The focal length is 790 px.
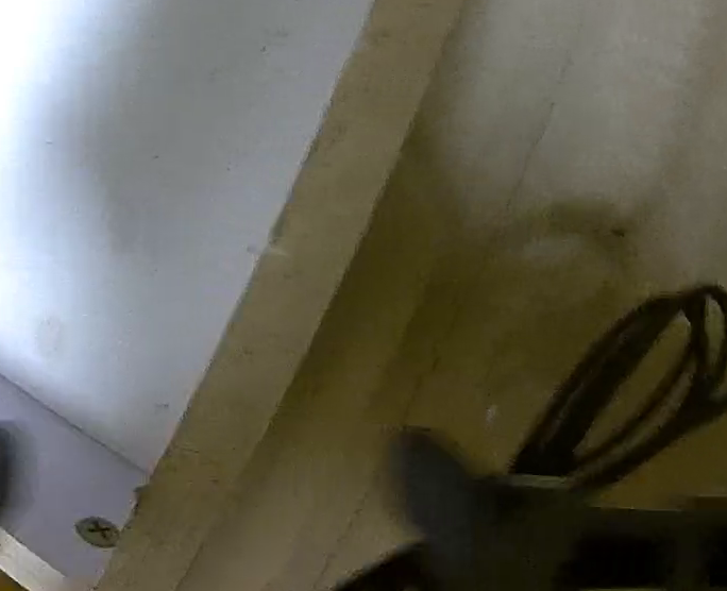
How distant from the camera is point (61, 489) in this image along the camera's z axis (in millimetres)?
217

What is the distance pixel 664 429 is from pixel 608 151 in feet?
0.353

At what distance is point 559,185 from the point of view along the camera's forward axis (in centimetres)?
29.5

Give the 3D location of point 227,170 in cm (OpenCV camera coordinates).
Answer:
(-4.0, -3.7, 23.0)

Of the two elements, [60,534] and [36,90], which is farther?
[36,90]

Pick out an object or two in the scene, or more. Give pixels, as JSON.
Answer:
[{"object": "coiled black cable", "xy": [636, 391]}]

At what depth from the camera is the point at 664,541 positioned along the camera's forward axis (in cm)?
9.1

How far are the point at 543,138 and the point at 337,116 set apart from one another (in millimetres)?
182

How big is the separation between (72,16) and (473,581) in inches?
8.89

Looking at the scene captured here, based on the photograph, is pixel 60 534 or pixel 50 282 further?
pixel 50 282

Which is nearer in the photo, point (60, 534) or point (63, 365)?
point (60, 534)

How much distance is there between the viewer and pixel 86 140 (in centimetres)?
24.1

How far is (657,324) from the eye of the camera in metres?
0.289

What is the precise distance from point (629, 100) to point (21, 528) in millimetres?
253

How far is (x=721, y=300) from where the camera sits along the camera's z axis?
0.283 metres

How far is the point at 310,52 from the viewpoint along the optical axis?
219 millimetres

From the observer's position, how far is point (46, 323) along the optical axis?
25.2 cm

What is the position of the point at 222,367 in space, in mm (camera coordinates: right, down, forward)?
(-24, 13, 136)
